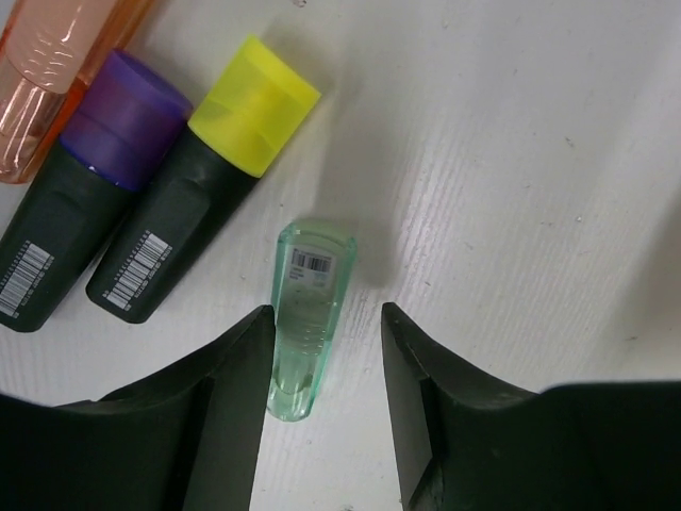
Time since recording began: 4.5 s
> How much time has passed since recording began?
4.5 s
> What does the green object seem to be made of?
It seems to be made of translucent plastic.
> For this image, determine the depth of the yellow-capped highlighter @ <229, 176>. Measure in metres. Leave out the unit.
0.127
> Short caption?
Gripper over markers on a pale surface
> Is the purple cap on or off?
The purple cap is on.
